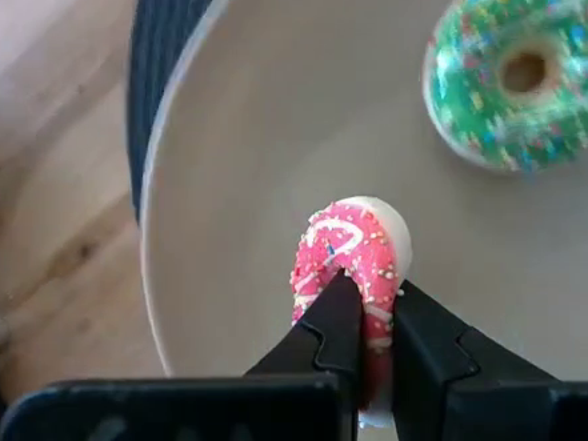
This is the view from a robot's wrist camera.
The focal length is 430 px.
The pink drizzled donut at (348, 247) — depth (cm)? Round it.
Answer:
In this image, the depth of the pink drizzled donut at (348, 247) is roughly 10 cm.
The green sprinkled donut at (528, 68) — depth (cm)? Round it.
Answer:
In this image, the depth of the green sprinkled donut at (528, 68) is roughly 10 cm.
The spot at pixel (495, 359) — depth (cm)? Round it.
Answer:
In this image, the depth of the spot at pixel (495, 359) is roughly 6 cm.
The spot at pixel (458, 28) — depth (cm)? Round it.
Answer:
In this image, the depth of the spot at pixel (458, 28) is roughly 10 cm.
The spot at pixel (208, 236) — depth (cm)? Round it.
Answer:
In this image, the depth of the spot at pixel (208, 236) is roughly 13 cm.
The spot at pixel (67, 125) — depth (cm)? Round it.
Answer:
In this image, the depth of the spot at pixel (67, 125) is roughly 17 cm.
